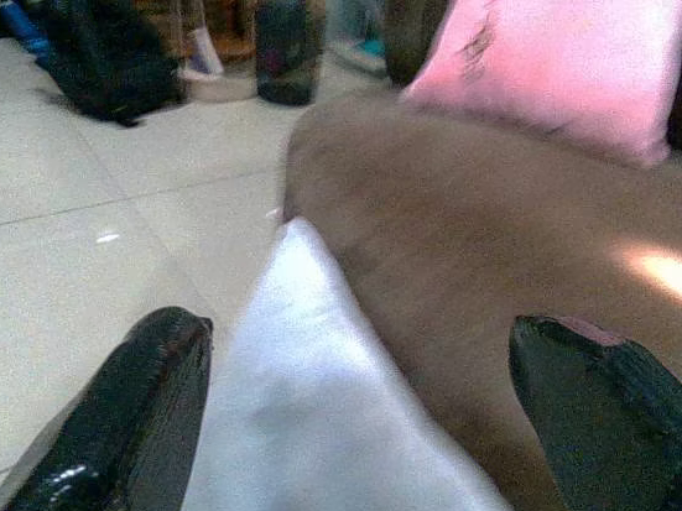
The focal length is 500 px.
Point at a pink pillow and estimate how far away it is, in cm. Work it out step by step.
Position in the image: (586, 71)
Endpoints: (437, 40), (676, 84)
Size in pixels = √((676 − 437)² + (84 − 40)²) = 243 px
Real size ≈ 24.0 cm
Distance from the camera = focal length × real size / size in pixels = 500 × 24.0 / 243 = 49.4 cm
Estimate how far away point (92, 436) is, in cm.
6.0
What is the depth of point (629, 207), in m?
0.403
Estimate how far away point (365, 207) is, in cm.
40.6
